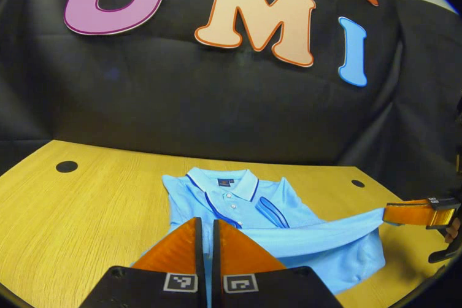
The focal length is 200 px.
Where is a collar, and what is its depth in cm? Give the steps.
Position in the image: (202, 177)
Opposite edges: (188, 173), (257, 187)
Span in pixels = √((257 - 188)² + (187 - 173)²) = 70 px
Physical span ≈ 16.0 cm
Distance = focal length × physical span / span in pixels = 200 × 16.0 / 70 = 45.7 cm
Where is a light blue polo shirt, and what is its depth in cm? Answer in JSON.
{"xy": [251, 208], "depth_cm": 34.9}
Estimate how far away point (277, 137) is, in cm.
54.2
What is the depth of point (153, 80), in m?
0.428
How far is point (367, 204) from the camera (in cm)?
36.1
